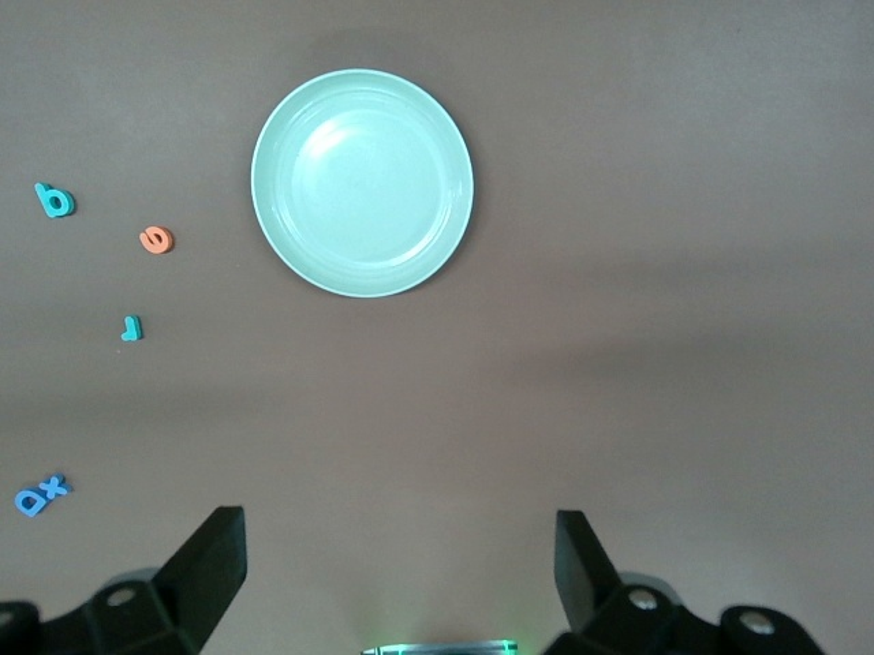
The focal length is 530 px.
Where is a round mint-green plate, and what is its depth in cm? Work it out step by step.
Location: (362, 173)
Opposite edges: (362, 70), (362, 296)
Span in the image = 296 − 70 = 226 px
True span ≈ 19.9 cm
Distance from the camera = focal length × true span / span in the image = 530 × 19.9 / 226 = 46.7 cm
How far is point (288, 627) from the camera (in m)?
0.65
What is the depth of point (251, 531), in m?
0.61
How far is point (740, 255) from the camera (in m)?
0.52
